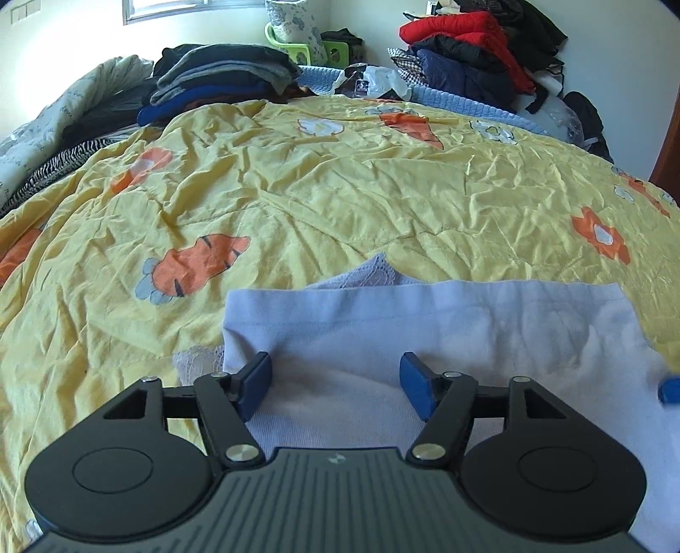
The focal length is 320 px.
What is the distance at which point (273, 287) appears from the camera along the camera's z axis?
7.90 inches

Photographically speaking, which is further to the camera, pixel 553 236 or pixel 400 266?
pixel 553 236

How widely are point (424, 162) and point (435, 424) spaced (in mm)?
315

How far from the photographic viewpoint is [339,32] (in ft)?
6.108

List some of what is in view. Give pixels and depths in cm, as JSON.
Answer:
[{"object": "yellow bedspread", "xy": [340, 199], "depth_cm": 27.1}, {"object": "red jacket", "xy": [459, 30], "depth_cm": 102.1}]

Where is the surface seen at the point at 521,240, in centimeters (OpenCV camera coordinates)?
(16.8, -3.9, 25.1)

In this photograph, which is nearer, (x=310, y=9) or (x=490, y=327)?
(x=490, y=327)

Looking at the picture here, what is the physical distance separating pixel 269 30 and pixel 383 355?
206.1 cm

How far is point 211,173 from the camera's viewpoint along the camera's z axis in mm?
292

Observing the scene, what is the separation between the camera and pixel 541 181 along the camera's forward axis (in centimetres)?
35.5

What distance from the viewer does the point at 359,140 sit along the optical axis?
0.374 metres

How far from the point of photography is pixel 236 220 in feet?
0.816

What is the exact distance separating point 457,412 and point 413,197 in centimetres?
24.0

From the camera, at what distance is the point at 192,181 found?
0.904 ft

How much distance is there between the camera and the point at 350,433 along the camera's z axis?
126 millimetres

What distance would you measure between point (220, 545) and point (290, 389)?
0.349ft

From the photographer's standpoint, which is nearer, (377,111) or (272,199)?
(272,199)

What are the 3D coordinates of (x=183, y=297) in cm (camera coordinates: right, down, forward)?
(-9.7, 0.9, 18.8)
